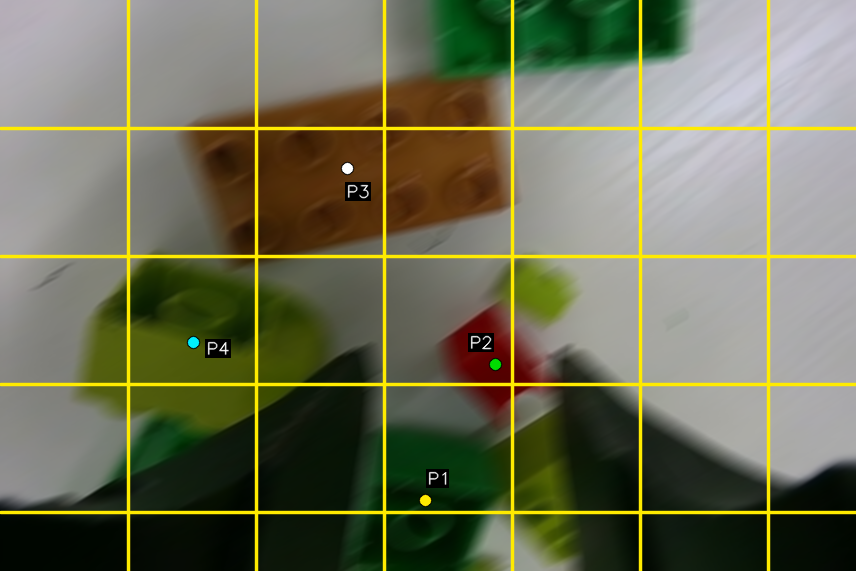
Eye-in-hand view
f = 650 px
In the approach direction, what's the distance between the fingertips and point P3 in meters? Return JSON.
{"result_m": 0.025}
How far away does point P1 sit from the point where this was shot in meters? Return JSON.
{"result_m": 0.163}
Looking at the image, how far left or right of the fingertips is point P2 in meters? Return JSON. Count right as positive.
{"right_m": 0.008}
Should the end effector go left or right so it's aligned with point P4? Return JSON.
{"result": "left"}
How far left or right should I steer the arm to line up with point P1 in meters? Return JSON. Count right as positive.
{"right_m": -0.009}
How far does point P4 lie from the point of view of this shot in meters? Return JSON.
{"result_m": 0.125}
